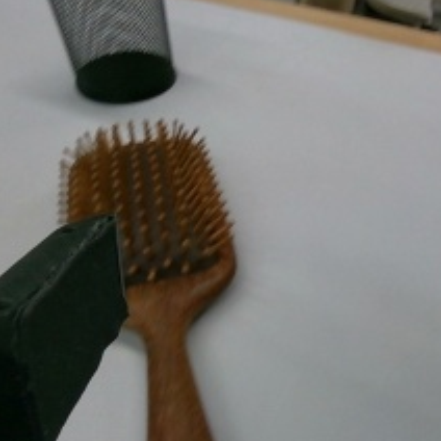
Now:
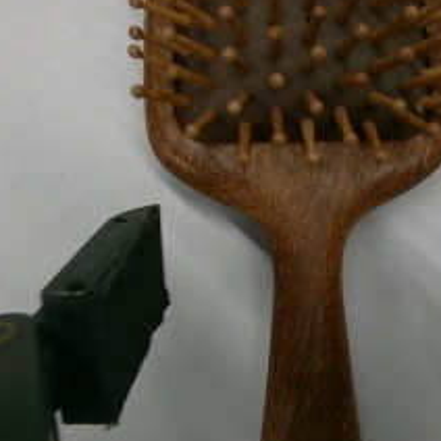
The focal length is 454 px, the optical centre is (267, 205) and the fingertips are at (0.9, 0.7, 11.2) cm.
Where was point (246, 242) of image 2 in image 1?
[129, 351]
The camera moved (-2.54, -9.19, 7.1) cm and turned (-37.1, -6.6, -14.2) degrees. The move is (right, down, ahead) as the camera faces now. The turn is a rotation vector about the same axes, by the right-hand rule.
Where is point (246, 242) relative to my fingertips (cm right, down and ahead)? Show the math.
Same point in image 1: (129, 351)
Lens distortion: small
Corrected for the turn = (129, 351) rotated by (37.1, 6.6, 14.2) degrees = (189, 16)
Parallax in y = 16 - 242 = -226 px
Pixels from centre = 16 - 205 = -189 px
Depth = (focal length * move down - pixels from centre * move ahead) / parallax = (454 * (-9.19) - (-189) * 7.1) / (-226) = (-4172.26 - (-1341.9)) / (-226) = -2830.36 / (-226) = 12.5 cm
Right of the camera = (x - centre x) * depth / focal length = (246 - 267) * 12.5 / 454 = -0.6 cm
Down from the camera = (y - centre y) * depth / focal length = (242 - 205) * 12.5 / 454 = 1.0 cm
Offset = (right, down, depth) - fingertips = (-0.6, 1.0, 12.5) - (0.9, 0.7, 11.2) = (-1.5, 0.3, 1.3) cm
Between the fingers? maybe
